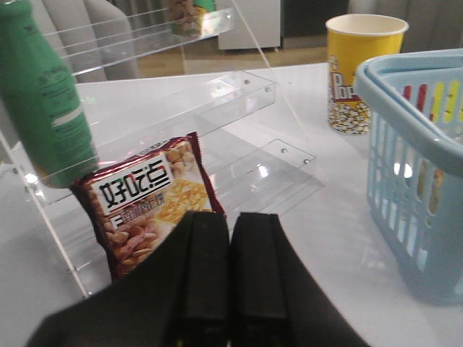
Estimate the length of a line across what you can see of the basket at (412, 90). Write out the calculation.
True size: about 24.9 cm
Edge pixels: (408, 53), (408, 283)
Size in the image = 283 - 53 = 230 px
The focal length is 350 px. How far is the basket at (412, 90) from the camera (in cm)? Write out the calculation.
Distance = focal length * true size / size in the image = 350 * 24.9 / 230 = 37.9 cm
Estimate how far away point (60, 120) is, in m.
0.337
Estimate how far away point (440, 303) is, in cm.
34.8
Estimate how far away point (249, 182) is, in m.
0.529
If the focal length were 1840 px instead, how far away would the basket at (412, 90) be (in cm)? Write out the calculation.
Distance = focal length * true size / size in the image = 1840 * 24.9 / 230 = 199.2 cm
